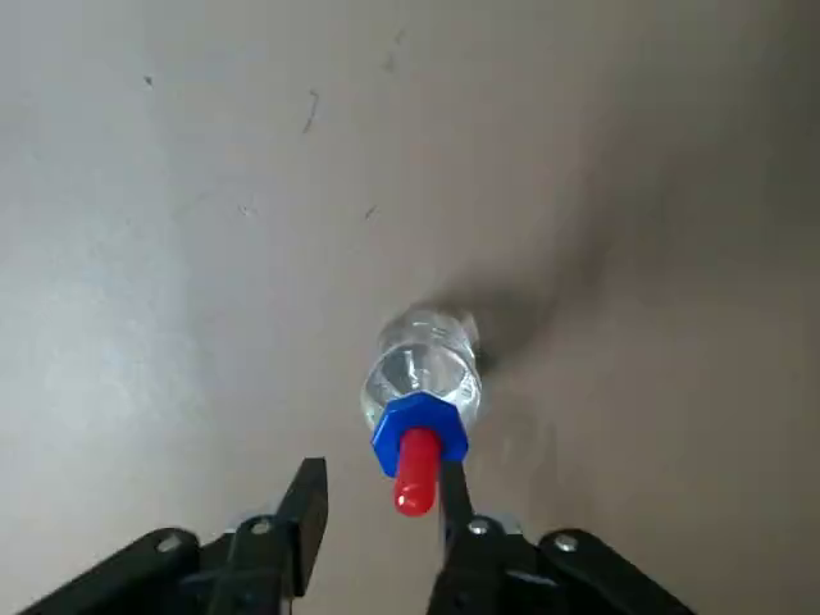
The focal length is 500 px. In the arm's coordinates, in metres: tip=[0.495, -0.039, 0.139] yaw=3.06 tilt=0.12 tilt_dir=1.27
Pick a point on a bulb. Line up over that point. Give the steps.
Bulb: at (415, 469)
Going straight down, the gripper lands at: (390, 438)
Offset right in the picture ≈ 0.009 m
Offset up in the picture ≈ 0.000 m
Picture right, in the arm's axes = (cos(yaw), sin(yaw)) = (cos(3.06), sin(3.06)) = (-0.997, 0.082)
Picture up, in the arm's axes = (-sin(yaw), cos(yaw)) = (-0.082, -0.997)
Move = offset right × picture right + offset up × picture up = 0.009 × (-0.997, 0.082) + 0.000 × (-0.082, -0.997) = (-0.009, 0.001) m
Goal = tip + move = (0.495, -0.039) + (-0.009, 0.001) = (0.486, -0.038) m
Length of the move = √((-0.009)² + 0.001²) = 0.009 m
Lined up before the move (within 0.02 m)? 0.009 < 0.02, so yes
